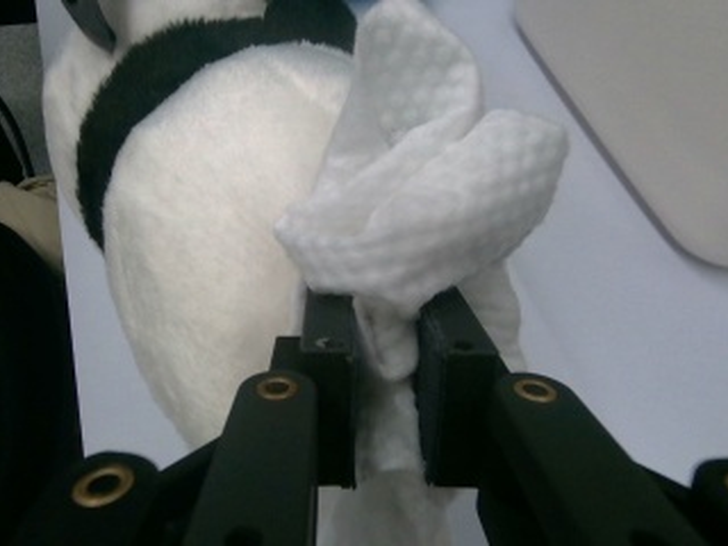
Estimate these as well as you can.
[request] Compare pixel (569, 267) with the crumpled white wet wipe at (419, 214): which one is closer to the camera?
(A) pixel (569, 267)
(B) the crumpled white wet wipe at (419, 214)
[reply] (B) the crumpled white wet wipe at (419, 214)
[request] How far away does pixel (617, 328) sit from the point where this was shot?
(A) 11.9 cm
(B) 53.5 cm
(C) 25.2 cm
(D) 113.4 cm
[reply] (C) 25.2 cm
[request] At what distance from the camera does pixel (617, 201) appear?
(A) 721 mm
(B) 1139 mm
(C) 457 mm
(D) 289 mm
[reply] (D) 289 mm
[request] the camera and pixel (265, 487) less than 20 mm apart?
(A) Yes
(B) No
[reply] (B) No
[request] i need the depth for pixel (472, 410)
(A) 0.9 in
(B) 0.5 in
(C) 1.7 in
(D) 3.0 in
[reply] (D) 3.0 in
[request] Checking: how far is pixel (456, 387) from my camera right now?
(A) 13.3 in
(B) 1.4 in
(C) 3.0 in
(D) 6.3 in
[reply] (C) 3.0 in
